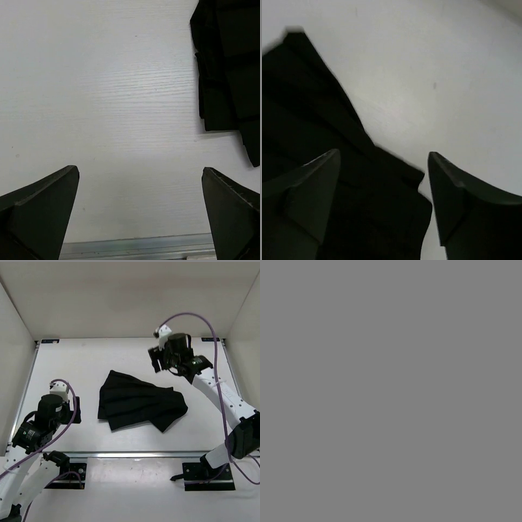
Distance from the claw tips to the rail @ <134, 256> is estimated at twenty-three centimetres.
